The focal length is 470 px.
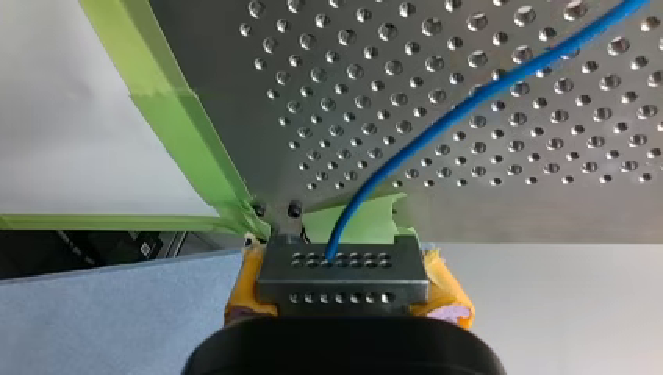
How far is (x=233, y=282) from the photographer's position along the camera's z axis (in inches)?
16.38

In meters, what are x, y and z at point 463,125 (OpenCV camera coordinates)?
(0.072, -0.041, 0.261)

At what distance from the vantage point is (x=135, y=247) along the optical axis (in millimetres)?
920

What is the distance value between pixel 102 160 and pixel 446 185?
24.8 cm

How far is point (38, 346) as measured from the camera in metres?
0.483

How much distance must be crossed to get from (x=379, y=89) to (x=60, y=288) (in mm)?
352

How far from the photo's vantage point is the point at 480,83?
0.782ft

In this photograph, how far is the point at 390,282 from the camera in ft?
0.351

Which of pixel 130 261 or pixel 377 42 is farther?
pixel 130 261

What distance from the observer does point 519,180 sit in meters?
0.288

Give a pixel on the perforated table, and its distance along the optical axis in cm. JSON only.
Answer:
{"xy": [549, 205], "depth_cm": 30.1}

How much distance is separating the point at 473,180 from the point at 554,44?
0.099 metres

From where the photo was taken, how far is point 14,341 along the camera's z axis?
1.558 ft

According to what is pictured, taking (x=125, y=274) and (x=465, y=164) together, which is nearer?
(x=465, y=164)

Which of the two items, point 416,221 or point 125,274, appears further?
point 125,274

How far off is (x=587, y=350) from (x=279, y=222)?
0.345 metres

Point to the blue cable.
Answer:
(471, 102)

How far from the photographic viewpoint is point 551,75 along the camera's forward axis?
0.228 meters

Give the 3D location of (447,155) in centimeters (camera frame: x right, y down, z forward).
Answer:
(6.8, -2.7, 28.1)
